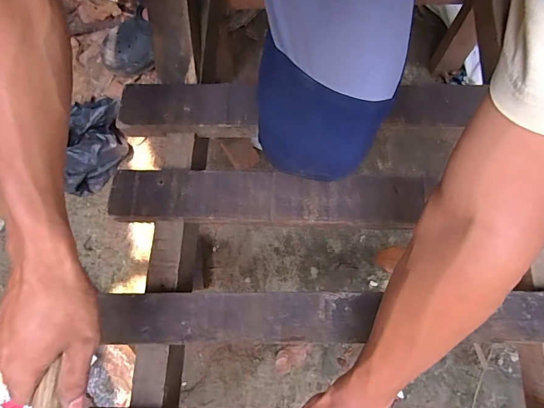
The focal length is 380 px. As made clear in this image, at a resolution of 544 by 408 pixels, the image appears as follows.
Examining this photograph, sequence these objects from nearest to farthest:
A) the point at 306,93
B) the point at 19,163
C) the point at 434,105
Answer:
the point at 19,163 → the point at 306,93 → the point at 434,105

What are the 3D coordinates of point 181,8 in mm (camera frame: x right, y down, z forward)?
(-120, -264, 512)

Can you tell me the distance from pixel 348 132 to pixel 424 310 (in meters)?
0.184

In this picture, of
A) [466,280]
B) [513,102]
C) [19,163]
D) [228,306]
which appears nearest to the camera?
[513,102]

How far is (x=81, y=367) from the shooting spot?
1.031 ft

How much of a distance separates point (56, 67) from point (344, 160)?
0.868 feet

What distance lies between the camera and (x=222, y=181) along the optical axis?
0.487m

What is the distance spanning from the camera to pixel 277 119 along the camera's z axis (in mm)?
380

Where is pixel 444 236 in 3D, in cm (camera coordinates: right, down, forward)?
(11.7, 2.2, 25.0)

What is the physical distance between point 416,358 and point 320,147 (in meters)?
0.205

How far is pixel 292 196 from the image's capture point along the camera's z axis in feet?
1.572

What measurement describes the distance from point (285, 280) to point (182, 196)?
36.7cm

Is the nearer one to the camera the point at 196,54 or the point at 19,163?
the point at 19,163

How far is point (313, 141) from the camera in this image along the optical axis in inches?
14.61

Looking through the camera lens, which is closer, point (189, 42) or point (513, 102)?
point (513, 102)

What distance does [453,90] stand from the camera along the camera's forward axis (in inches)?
19.21

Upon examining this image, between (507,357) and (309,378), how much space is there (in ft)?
1.254

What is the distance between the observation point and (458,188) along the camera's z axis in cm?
23.4

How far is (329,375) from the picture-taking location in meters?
0.725

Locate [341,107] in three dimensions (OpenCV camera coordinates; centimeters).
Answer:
(6.9, -9.5, 36.5)

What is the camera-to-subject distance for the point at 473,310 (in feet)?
0.823

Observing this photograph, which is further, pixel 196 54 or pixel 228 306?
pixel 196 54

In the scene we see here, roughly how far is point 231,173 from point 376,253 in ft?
1.394
